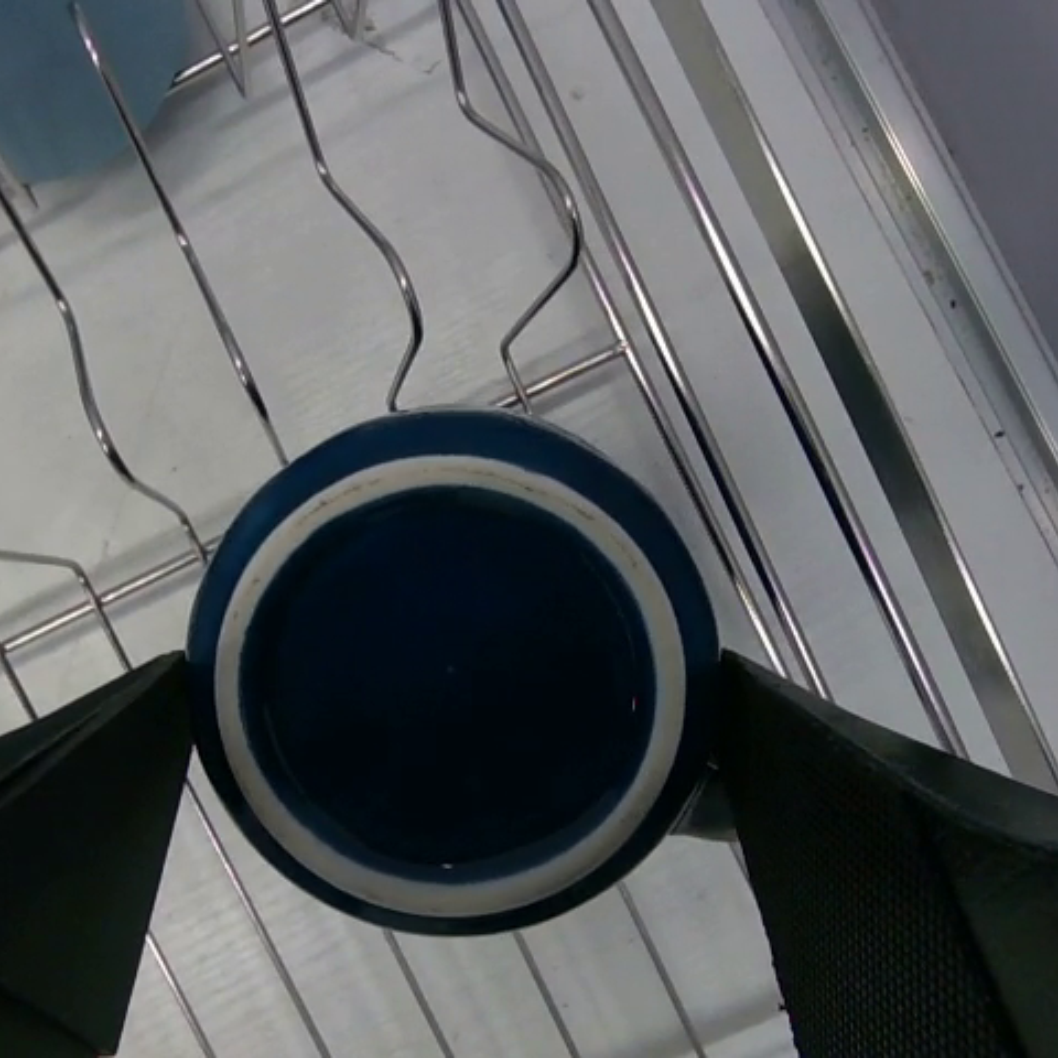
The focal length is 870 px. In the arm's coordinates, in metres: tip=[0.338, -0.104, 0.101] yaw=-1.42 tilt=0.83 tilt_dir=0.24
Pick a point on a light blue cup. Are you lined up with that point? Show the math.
Light blue cup: at (12, 56)
Where the gripper would land if lowered straight down: (445, 646)
Gap right in the image ≈ -0.089 m
Gap up in the image ≈ 0.114 m
Image right, in the arm's axes = (cos(yaw), sin(yaw)) = (cos(-1.42), sin(-1.42)) = (0.150, -0.989)
Image up, in the arm's axes = (-sin(yaw), cos(yaw)) = (0.989, 0.150)
Move = gap right × image right + gap up × image up = -0.089 × (0.150, -0.989) + 0.114 × (0.989, 0.150) = (0.099, 0.105) m
Target = tip + move = (0.338, -0.104) + (0.099, 0.105) = (0.437, 0.001) m
Length of the move = √(0.099² + 0.105²) = 0.144 m
Lined up (within 0.02 m)? 0.144 ≥ 0.02, so no
